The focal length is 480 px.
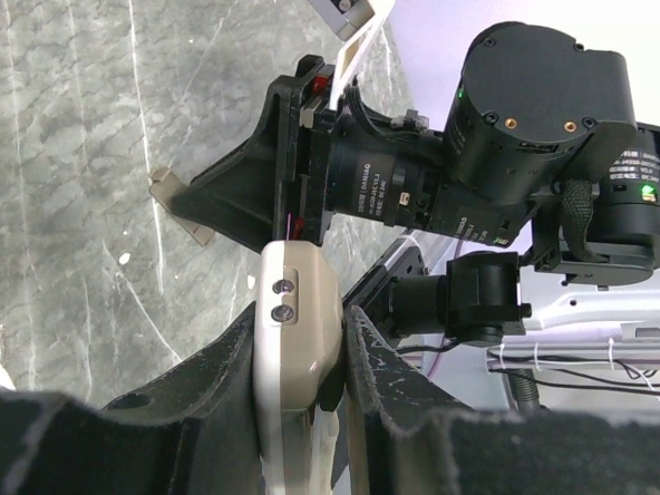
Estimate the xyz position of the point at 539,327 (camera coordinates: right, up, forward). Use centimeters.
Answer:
(18.8, -7.2, 42.9)

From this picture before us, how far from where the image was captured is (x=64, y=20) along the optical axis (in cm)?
27.3

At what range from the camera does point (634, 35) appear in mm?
563

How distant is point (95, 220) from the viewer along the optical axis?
27.3 centimetres

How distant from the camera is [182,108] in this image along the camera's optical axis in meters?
0.337

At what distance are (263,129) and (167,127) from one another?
110 millimetres

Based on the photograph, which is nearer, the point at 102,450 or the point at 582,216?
the point at 102,450

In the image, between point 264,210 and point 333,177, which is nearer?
point 333,177

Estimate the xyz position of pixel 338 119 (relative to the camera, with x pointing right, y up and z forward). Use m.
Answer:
(0.004, 0.063, 0.241)

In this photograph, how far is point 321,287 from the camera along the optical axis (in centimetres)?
11.7

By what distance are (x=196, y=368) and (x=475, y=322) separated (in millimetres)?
385

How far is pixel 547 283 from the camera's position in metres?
0.421

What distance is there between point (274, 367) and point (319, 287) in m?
0.023

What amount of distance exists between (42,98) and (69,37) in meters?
0.044

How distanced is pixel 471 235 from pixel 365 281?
0.259 m

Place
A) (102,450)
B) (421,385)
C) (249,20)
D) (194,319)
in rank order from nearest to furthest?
(102,450) → (421,385) → (194,319) → (249,20)

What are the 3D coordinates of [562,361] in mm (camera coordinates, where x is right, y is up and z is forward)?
(364, -179, 747)

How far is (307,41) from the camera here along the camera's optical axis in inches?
18.89

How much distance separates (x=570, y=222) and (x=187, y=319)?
0.234m

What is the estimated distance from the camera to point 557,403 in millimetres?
866

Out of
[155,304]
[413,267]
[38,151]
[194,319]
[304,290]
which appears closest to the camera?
[304,290]

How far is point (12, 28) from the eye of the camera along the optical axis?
25.0 cm

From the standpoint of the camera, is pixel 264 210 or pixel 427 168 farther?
pixel 264 210
